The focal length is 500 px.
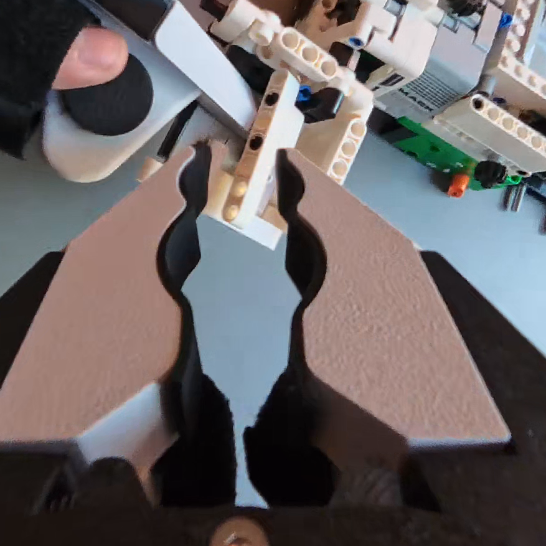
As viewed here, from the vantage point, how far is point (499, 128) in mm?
201

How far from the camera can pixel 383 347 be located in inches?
3.10

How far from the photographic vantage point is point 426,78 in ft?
0.63

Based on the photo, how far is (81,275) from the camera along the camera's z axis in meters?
0.09

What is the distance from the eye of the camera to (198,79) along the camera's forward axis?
0.14 m

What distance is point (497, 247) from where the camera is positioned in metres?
0.28

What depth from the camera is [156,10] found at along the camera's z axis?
126mm

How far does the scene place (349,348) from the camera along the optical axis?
0.08 m
